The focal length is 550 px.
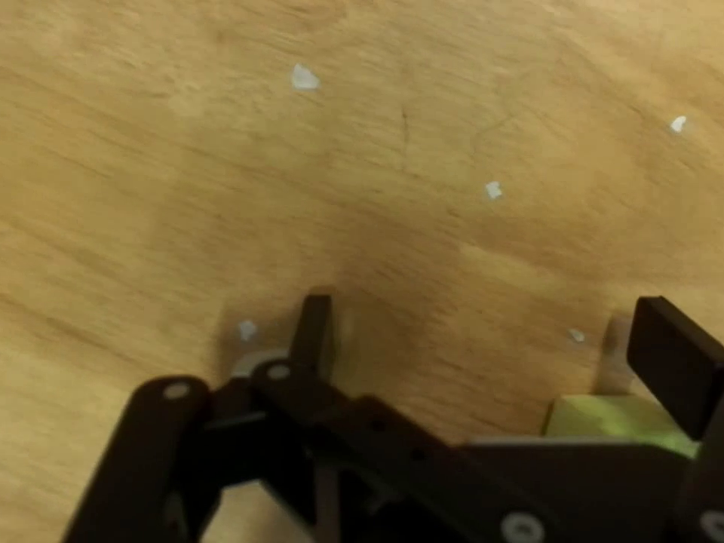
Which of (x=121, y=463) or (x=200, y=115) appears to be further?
(x=200, y=115)

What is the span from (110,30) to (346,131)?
0.072 metres

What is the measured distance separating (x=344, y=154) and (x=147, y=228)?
0.060 m

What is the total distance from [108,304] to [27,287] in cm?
2.3

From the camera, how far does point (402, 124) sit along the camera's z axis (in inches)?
6.40

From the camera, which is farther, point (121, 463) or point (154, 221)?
point (154, 221)

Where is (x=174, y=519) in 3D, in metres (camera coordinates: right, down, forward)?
(-0.027, 0.036, 0.081)

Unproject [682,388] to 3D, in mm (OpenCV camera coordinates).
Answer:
(78, 29, 132)

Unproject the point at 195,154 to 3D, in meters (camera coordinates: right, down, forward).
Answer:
(-0.047, -0.034, 0.161)

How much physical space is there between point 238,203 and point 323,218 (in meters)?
0.025

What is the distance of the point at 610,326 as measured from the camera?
165mm

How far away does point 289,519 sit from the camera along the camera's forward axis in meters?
0.164

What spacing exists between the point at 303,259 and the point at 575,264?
0.081 meters

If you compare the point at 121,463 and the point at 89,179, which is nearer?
the point at 121,463

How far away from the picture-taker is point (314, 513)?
10.3 cm

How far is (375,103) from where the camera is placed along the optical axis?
16.3cm

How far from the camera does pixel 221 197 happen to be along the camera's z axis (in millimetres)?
161

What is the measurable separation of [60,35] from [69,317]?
0.081 metres

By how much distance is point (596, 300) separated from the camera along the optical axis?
0.165 meters

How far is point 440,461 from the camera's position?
3.22 inches

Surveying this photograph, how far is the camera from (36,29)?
0.162m
